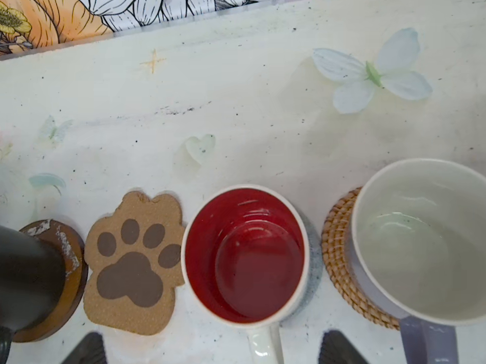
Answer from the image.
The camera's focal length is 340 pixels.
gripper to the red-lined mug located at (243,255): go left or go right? Right.
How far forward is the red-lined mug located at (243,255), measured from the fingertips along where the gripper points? Approx. 16.2 centimetres.
